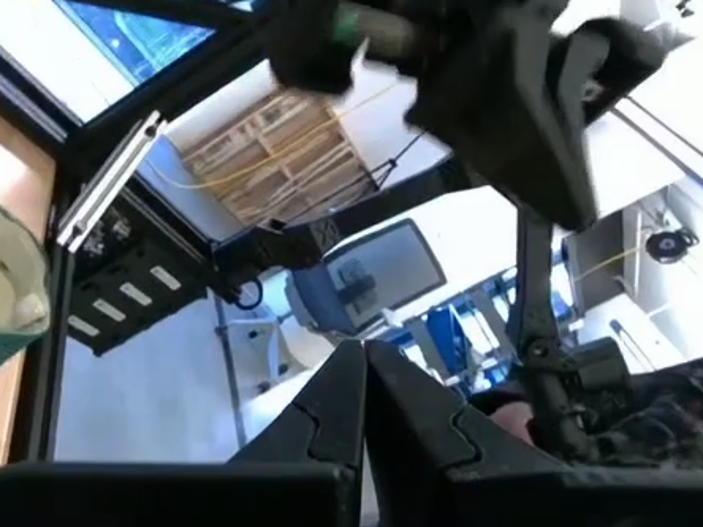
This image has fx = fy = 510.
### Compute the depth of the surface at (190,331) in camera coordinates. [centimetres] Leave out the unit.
233

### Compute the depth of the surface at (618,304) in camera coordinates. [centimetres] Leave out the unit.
437

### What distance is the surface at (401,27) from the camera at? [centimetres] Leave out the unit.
19

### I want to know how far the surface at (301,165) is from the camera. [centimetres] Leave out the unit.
364

